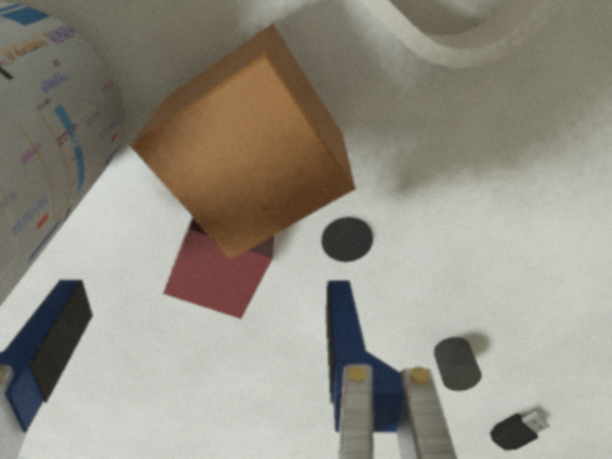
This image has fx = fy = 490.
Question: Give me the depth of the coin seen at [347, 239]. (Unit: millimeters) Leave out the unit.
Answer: 208

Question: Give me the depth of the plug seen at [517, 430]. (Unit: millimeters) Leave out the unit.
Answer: 270

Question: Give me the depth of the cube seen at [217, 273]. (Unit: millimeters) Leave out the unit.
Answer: 180

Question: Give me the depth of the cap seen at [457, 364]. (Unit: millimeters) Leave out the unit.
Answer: 228

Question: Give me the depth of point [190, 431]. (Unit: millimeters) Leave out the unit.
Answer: 277

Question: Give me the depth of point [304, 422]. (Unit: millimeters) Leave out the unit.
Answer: 275

